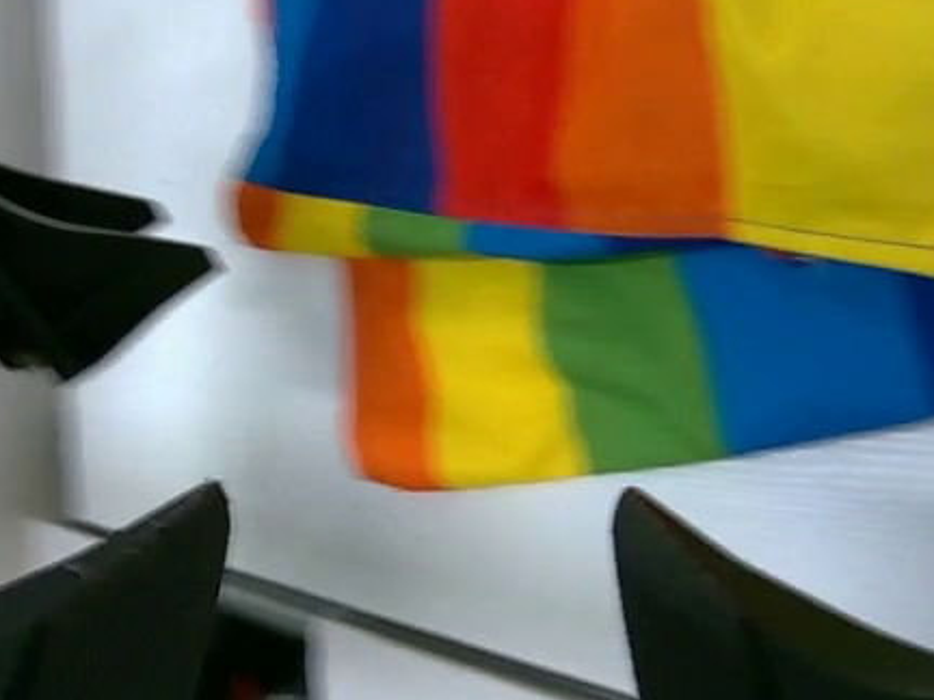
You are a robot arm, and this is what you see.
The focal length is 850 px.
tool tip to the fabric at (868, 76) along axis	108 mm.
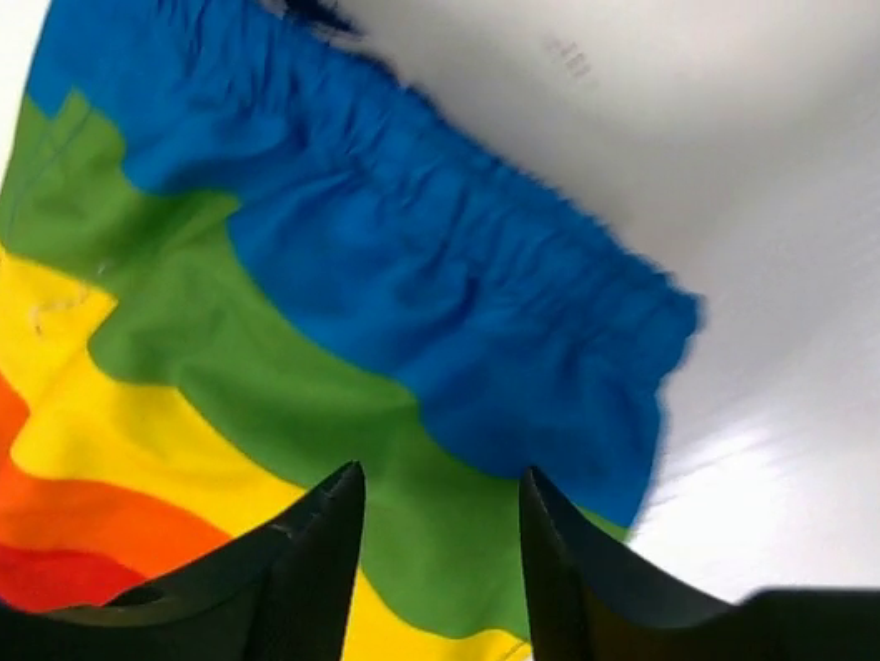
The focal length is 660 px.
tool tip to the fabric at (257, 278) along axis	59 mm.
